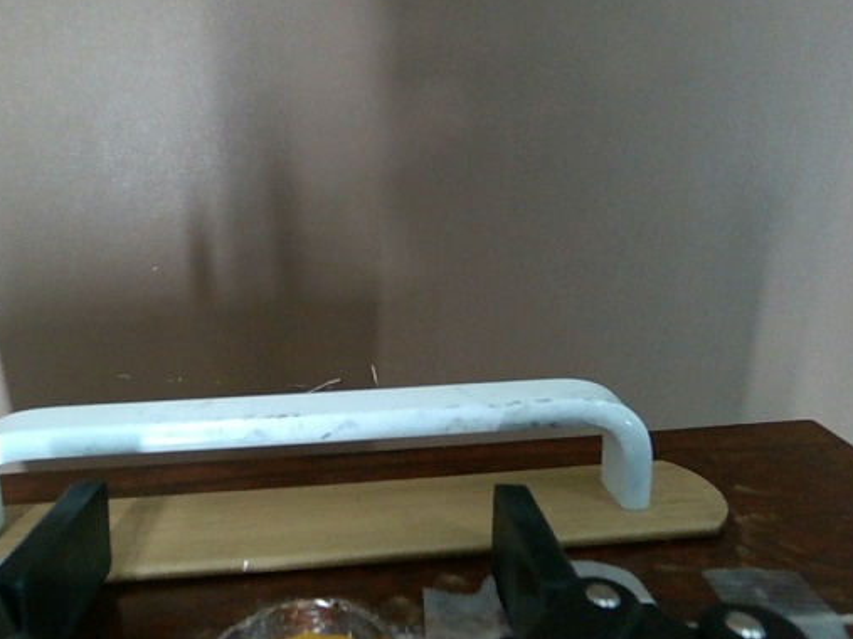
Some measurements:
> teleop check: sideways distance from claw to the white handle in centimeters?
5.3 centimetres left
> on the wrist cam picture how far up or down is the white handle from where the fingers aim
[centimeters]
2.4 centimetres up
